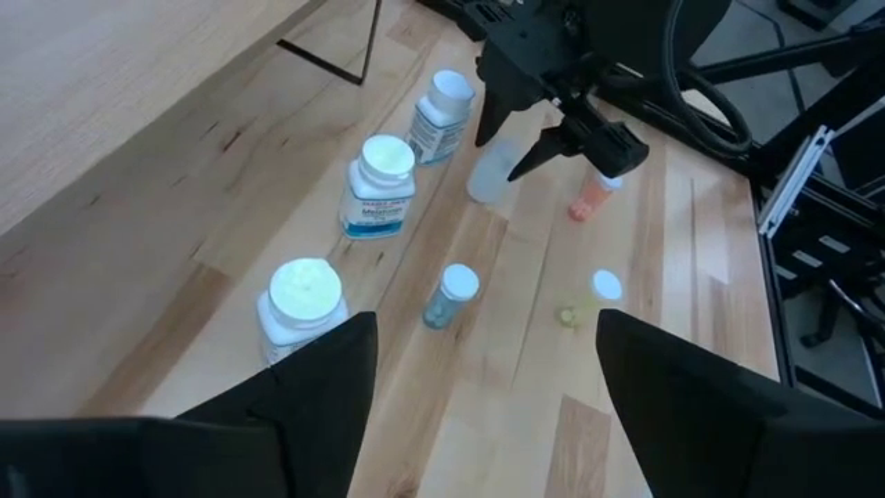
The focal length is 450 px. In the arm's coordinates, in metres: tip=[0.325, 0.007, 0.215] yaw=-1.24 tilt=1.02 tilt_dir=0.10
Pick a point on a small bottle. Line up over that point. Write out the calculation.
Small bottle: at (457, 291)
Spot straight below the gripper: (342, 481)
Gap right in the picture: about 0.054 m
Gap up in the picture: about 0.113 m
Picture right, in the arm's axes = (cos(yaw), sin(yaw)) = (cos(-1.24), sin(-1.24)) = (0.325, -0.946)
Picture up, in the arm's axes = (-sin(yaw), cos(yaw)) = (0.946, 0.325)
Move = gap right * picture right + gap up * picture up = 0.054 * (0.325, -0.946) + 0.113 * (0.946, 0.325) = (0.124, -0.014) m
New position = tip + move = (0.325, 0.007) + (0.124, -0.014) = (0.449, -0.007) m
Distance to move = sqrt(0.124^2 + (-0.014)^2) = 0.125 m
Already lined up (within 0.02 m)? 0.125 >= 0.02, so no
